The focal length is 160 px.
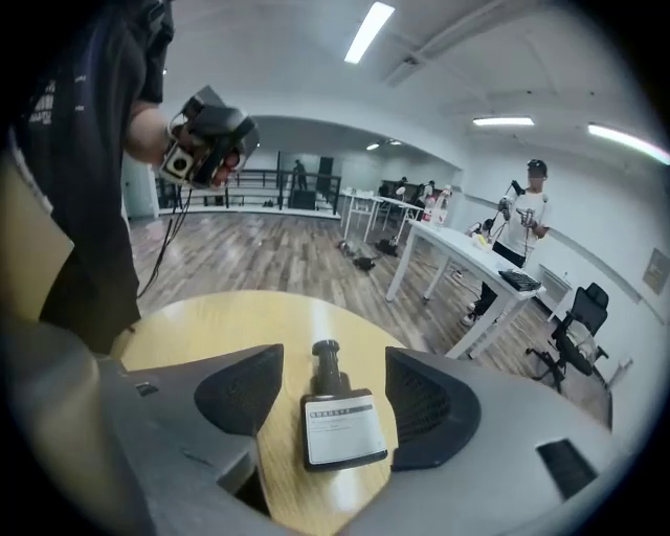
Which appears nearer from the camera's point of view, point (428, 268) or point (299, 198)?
point (428, 268)

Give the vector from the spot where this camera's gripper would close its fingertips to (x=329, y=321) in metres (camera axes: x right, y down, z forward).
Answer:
(-0.001, 0.079, 0.255)

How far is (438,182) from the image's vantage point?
5639 mm

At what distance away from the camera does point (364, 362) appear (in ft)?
0.929

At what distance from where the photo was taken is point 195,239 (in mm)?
2501

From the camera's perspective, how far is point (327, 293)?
6.114 ft

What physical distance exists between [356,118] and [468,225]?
5350 mm

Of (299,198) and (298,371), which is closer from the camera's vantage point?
(298,371)

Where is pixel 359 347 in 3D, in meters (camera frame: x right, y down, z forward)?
(0.057, 0.173, 0.314)

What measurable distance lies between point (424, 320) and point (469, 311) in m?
0.978

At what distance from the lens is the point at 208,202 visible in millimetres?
4464

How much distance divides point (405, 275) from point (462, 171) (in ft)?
18.129

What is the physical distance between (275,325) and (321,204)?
5481 mm

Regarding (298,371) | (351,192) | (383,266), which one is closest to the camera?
(298,371)

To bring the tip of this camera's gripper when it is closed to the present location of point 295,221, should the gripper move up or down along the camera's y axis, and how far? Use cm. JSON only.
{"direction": "up", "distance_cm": 124.8}

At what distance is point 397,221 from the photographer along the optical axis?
5.904m

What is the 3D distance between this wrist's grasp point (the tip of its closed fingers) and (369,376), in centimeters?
23.0

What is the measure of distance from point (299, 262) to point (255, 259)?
0.671 metres

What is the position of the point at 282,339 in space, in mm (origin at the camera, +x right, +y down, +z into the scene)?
(-103, 152, 300)

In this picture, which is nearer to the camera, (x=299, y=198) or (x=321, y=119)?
(x=321, y=119)

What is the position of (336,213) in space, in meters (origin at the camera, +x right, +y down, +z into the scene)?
(0.126, -1.695, 4.943)

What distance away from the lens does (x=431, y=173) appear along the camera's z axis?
19.146 feet

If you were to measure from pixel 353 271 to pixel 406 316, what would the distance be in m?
1.005

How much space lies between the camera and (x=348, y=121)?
3.405 meters

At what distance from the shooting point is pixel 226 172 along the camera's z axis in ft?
0.583

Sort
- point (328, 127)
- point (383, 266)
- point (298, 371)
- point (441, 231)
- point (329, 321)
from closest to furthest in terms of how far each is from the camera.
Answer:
point (298, 371), point (329, 321), point (441, 231), point (383, 266), point (328, 127)

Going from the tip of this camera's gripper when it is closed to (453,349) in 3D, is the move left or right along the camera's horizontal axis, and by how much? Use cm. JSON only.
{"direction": "right", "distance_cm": 85.4}
